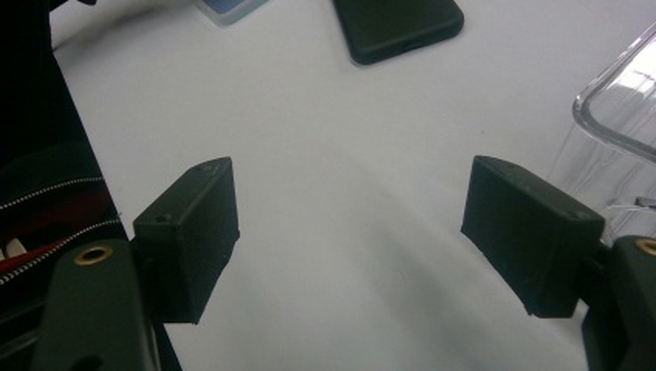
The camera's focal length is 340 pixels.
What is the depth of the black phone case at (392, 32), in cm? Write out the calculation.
True size ≈ 7.8 cm
Opposite edges: (344, 32), (458, 32)
Size in the image = 458 − 344 = 114 px
Distance = focal length × true size / size in the image = 340 × 7.8 / 114 = 23.3 cm
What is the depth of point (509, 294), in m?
0.134
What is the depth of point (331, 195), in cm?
18.2
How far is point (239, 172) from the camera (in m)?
0.209
